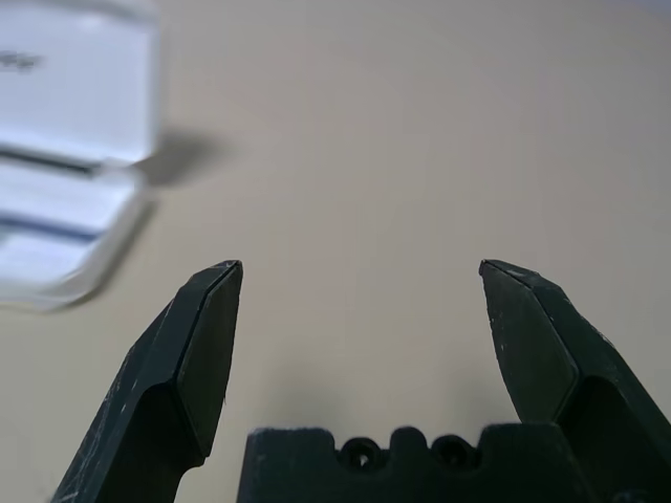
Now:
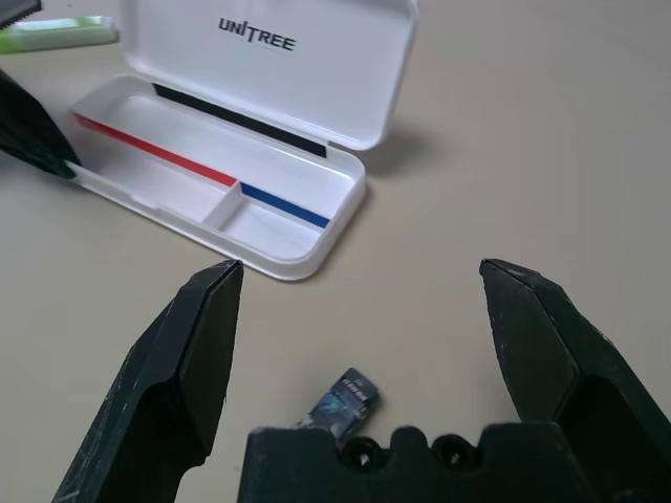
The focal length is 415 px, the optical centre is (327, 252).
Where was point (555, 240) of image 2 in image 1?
[332, 220]
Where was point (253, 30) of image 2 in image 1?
out of view
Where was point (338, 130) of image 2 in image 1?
[99, 148]
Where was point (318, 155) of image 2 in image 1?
[80, 174]
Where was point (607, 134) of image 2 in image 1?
[371, 124]
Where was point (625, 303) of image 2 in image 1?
[396, 263]
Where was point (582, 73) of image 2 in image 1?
[347, 76]
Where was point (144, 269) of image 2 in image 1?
out of view
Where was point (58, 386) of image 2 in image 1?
out of view
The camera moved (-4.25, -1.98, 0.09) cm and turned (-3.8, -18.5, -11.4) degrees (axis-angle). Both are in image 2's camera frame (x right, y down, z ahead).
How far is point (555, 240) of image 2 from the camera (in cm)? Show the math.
Match in image 1: (332, 220)
Lens distortion: small
Without the rotation = (332, 220) rotated by (3.8, 18.5, 11.4) degrees = (481, 205)
Disparity in x = 481 - 555 = -74 px
Pixels from centre = 481 - 327 = 154 px
Depth = (focal length * move right - pixels from centre * move ahead) / disparity = (415 * (-4.25) - 154 * 0.09) / (-74) = (-1763.75 - 13.86) / (-74) = -1777.61 / (-74) = 24.0 cm
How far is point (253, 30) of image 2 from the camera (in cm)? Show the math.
Match in image 1: out of view, so can't triangulate
Depth by eye: about 26.2 cm
